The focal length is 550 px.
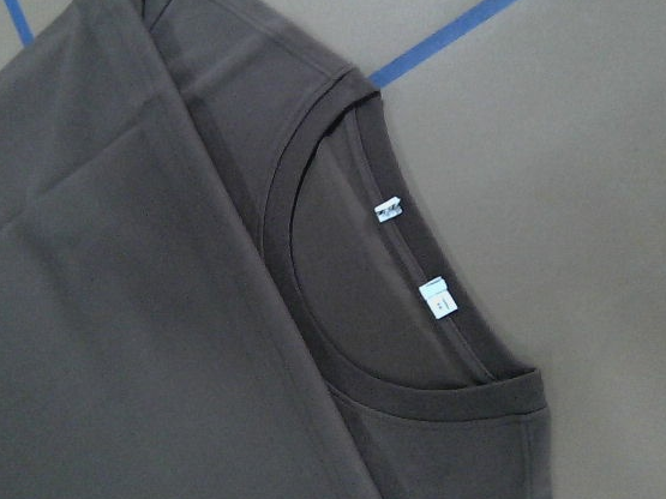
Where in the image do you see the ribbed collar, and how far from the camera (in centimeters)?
[277,218], 31.8 centimeters

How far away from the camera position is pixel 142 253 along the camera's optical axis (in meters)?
0.348

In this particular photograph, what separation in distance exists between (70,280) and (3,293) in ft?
0.192

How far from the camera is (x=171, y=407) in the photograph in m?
0.334

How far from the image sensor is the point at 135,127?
35.5cm

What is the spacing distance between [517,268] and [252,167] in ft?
0.521

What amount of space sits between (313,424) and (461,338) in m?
0.094

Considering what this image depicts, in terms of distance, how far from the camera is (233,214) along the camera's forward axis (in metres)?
0.328

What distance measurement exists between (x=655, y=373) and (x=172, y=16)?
33.7 cm

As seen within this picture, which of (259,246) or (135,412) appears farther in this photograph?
(135,412)

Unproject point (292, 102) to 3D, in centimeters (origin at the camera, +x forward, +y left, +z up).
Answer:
(32.1, 2.3, 8.4)

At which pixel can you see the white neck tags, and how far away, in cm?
(389, 209), 29.7 cm

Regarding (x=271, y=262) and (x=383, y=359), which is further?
(x=271, y=262)

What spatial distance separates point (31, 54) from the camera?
0.388m

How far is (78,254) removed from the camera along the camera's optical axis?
364mm

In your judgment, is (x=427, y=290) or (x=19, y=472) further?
(x=19, y=472)

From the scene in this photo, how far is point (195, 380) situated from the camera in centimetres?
33.0

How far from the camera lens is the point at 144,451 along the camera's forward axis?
1.112ft

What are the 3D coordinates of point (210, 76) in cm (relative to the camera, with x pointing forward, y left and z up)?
(33.9, 7.4, 10.5)
